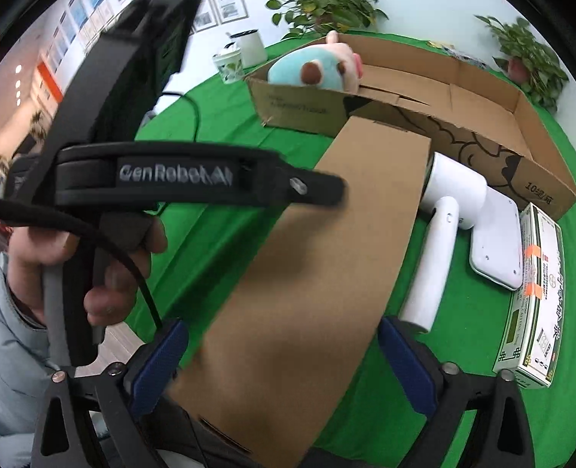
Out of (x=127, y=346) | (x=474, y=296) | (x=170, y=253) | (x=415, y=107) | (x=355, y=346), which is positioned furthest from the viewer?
(x=127, y=346)

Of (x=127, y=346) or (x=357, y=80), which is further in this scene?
(x=127, y=346)

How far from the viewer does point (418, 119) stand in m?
0.196

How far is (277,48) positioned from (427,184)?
709 millimetres

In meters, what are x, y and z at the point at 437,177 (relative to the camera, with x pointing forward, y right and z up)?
(0.167, 0.127, 0.050)

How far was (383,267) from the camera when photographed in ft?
0.413

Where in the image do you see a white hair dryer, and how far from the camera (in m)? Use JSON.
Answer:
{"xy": [441, 230], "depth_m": 0.158}

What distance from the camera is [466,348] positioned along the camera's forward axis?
0.131m

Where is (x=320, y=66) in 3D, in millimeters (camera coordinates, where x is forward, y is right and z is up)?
(220, 38, 193)

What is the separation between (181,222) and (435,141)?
29.2 cm

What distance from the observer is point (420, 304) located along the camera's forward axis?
0.137 metres

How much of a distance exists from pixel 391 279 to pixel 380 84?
42.3 centimetres

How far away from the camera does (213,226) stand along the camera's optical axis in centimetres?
23.0

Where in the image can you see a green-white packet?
(533, 313)

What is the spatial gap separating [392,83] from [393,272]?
17.25 inches

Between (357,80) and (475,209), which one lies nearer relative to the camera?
(475,209)

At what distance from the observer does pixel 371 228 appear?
141 mm

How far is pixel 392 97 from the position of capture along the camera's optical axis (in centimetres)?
33.2

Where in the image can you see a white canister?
[252,47]

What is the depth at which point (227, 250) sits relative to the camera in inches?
8.35
